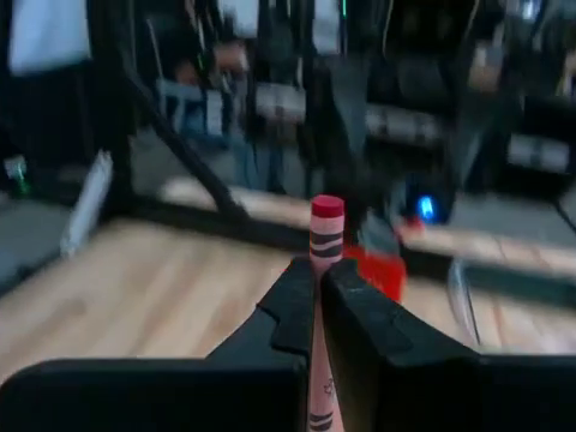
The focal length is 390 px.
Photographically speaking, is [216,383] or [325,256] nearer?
[216,383]

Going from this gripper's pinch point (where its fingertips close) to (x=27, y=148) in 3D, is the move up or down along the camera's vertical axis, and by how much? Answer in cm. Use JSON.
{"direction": "up", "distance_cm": 13.7}

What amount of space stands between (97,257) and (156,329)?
176 mm

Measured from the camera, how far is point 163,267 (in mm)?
533

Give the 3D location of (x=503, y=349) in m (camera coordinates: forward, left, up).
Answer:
(0.443, -0.245, -0.152)

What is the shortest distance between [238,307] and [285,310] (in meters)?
0.413

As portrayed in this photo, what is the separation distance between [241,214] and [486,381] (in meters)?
0.560

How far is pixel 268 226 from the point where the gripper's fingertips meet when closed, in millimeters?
504

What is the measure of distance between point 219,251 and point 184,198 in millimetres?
182

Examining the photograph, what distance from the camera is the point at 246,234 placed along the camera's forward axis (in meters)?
0.594

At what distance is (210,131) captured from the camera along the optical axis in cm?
183.6

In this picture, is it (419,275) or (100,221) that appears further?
(100,221)

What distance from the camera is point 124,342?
40.5cm

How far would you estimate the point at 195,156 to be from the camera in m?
0.568

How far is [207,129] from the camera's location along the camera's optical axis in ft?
6.063

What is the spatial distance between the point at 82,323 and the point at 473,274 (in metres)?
0.504

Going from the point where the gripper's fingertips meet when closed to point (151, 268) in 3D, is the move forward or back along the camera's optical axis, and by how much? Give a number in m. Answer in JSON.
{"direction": "forward", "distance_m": 0.418}

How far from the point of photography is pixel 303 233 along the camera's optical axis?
614 millimetres

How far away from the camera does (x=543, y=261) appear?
63.9 centimetres

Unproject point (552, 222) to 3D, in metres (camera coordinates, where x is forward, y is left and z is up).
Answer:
(2.816, -1.923, -0.048)

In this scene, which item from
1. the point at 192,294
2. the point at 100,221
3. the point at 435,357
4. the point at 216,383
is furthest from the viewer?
the point at 100,221

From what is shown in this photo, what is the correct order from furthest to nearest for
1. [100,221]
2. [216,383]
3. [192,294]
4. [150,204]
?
[150,204], [100,221], [192,294], [216,383]

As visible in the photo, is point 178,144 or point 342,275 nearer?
point 342,275

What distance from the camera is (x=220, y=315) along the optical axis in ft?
1.496

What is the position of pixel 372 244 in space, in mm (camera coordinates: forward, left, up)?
(586, -126, -42)

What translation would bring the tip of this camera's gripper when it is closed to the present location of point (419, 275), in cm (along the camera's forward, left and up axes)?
(44.8, -17.7, -6.7)

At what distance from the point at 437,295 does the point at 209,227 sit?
34.7 centimetres
